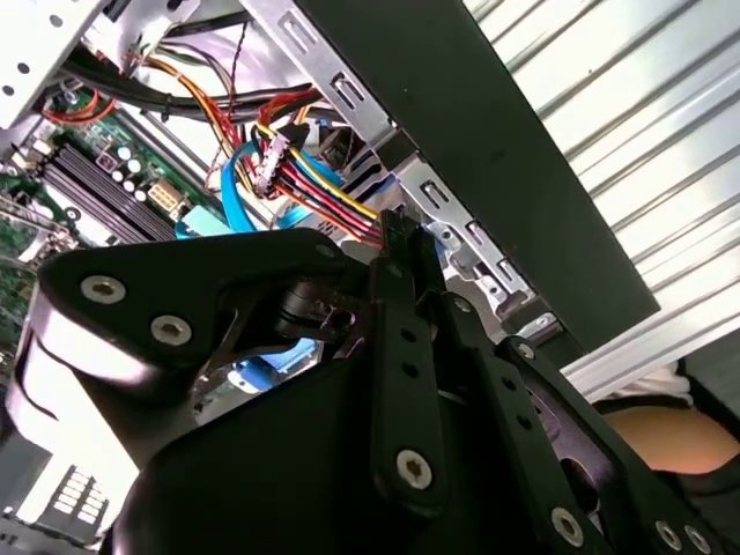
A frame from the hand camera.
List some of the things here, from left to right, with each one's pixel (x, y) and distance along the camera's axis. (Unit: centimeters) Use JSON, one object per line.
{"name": "black RAM slot", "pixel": [69, 170], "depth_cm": 30.3}
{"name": "white cable connector", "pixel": [274, 154], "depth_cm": 14.9}

